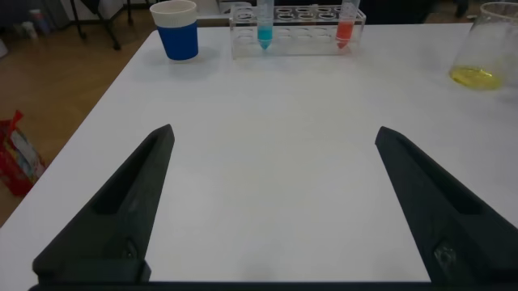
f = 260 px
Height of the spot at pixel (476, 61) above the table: 43 mm.
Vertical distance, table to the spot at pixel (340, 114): 0 mm.
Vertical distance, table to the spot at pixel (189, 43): 36 mm.
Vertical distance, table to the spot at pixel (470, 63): 37 mm.
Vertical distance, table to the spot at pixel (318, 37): 16 mm.
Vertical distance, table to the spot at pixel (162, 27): 67 mm.
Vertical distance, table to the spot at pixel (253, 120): 0 mm.
